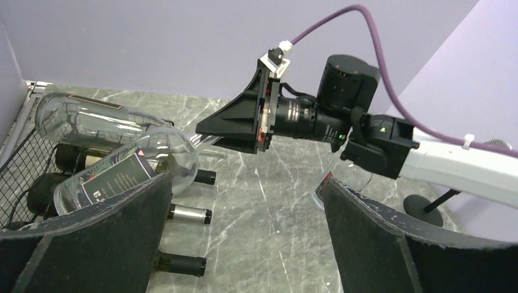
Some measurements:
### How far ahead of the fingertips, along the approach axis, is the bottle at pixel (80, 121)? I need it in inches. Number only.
8.1

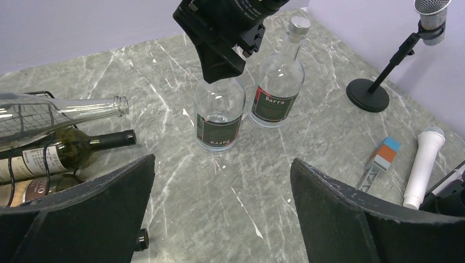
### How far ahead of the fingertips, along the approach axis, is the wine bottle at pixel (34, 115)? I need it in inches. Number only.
5.7

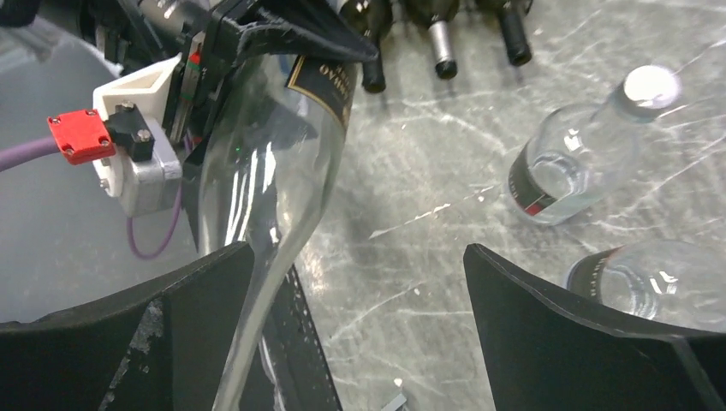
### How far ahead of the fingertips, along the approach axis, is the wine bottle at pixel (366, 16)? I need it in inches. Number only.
16.5

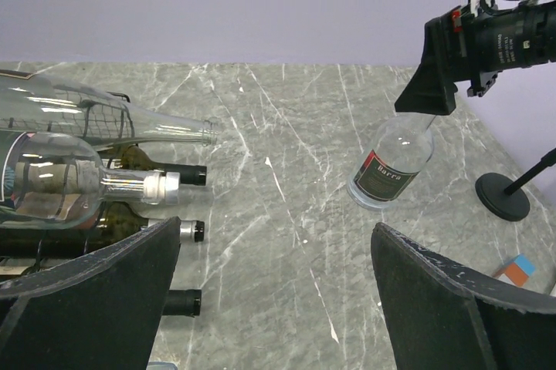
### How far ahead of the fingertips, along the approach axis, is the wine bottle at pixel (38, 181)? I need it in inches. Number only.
3.9

